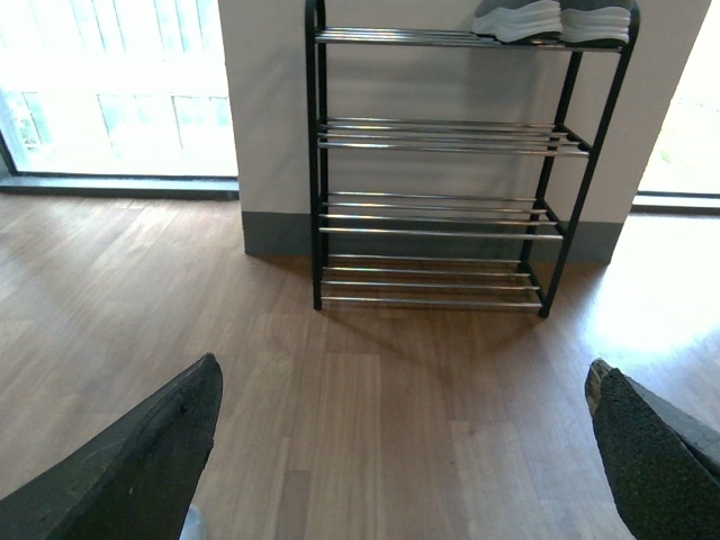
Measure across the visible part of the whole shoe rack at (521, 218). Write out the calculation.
Real size ≈ 51.5 cm
Opposite edges: (309, 157), (597, 159)
Size in pixels = √((597 - 309)² + (159 - 157)²) = 288 px
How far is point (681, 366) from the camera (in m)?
0.81
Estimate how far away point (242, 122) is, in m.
0.97
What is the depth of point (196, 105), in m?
1.53
